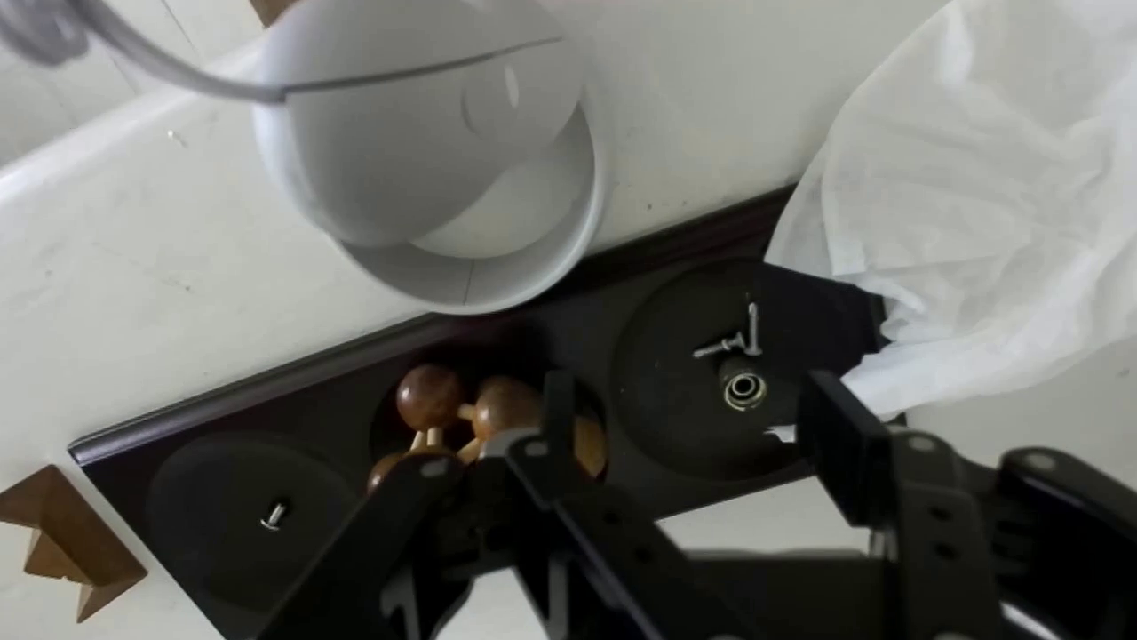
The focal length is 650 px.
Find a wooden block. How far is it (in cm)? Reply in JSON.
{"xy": [81, 554], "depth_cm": 25.9}
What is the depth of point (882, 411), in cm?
20.4
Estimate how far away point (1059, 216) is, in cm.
19.6
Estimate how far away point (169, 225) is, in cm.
21.8
